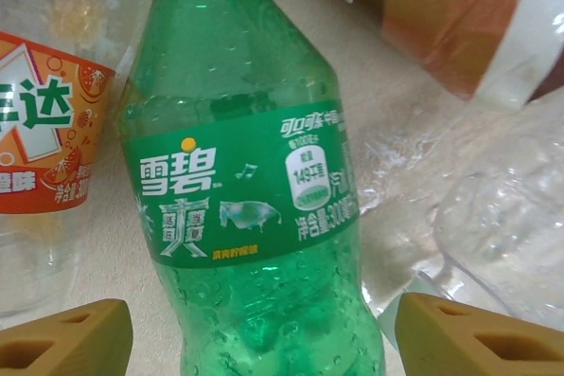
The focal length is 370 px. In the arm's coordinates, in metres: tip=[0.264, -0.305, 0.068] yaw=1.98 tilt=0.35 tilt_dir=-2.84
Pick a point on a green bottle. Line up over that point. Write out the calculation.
Green bottle: at (233, 125)
Spot straight below the gripper: (260, 312)
Offset right in the image ~ -0.006 m
Offset up in the image ~ 0.046 m
Image right, in the arm's axes = (cos(yaw), sin(yaw)) = (cos(1.98), sin(1.98)) = (-0.398, 0.917)
Image up, in the arm's axes = (-sin(yaw), cos(yaw)) = (-0.917, -0.398)
Move = offset right * image right + offset up * image up = -0.006 * (-0.398, 0.917) + 0.046 * (-0.917, -0.398) = (-0.040, -0.024) m
Goal = tip + move = (0.264, -0.305) + (-0.040, -0.024) = (0.224, -0.329) m
Distance to move = sqrt((-0.040)**2 + (-0.024)**2) = 0.047 m
Lined up before moving (within 0.02 m)? 0.047 >= 0.02, so no
